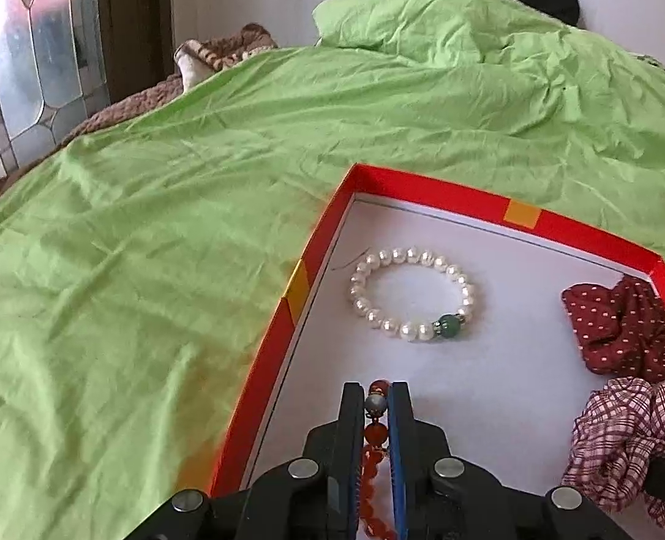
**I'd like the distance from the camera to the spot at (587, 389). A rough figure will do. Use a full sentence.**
The spot at (587, 389) has a depth from the camera of 160 mm.

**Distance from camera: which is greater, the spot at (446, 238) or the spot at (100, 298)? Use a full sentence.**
Looking at the spot at (446, 238) and the spot at (100, 298), the one further back is the spot at (446, 238).

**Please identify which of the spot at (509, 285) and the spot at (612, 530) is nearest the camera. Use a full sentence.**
The nearer to the camera, of the spot at (509, 285) and the spot at (612, 530), is the spot at (612, 530).

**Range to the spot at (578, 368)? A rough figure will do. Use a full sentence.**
As far as I can tell, the spot at (578, 368) is 170 mm from the camera.

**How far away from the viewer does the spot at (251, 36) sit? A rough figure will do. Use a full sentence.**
Relative to the camera, the spot at (251, 36) sits at a depth of 587 mm.

